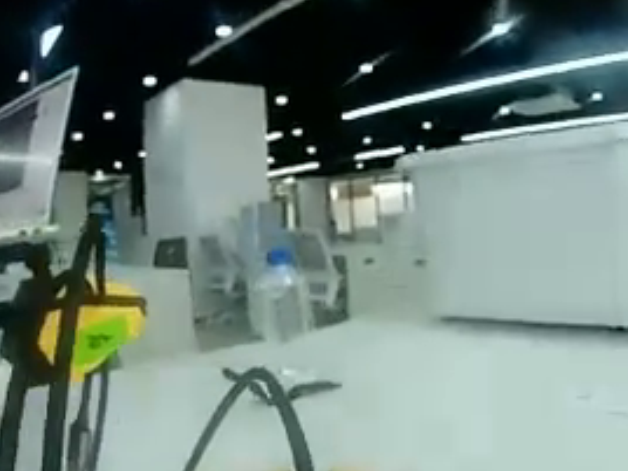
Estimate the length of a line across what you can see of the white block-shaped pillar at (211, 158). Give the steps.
True size ≈ 129.1 cm
Endpoints: (146, 161), (265, 157)
Size in pixels = √((265 − 146)² + (161 − 157)²) = 119 px
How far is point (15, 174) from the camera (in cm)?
68.9
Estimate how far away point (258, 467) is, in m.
0.316
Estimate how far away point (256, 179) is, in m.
5.162
